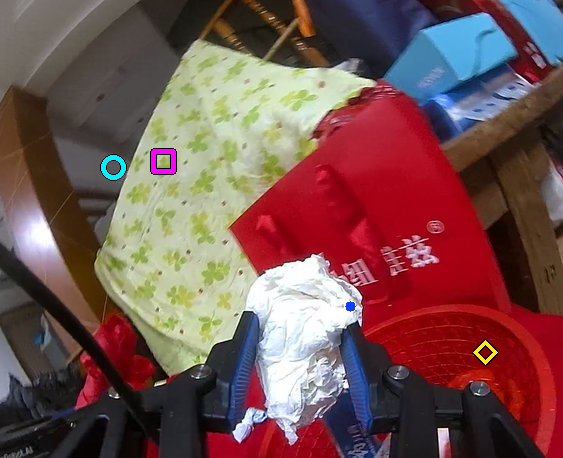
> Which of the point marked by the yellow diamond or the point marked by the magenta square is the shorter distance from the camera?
the point marked by the yellow diamond
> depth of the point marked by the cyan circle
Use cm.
about 327.6 cm
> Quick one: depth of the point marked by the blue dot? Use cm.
about 11.7 cm
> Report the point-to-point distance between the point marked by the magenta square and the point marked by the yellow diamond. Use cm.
about 135.9 cm
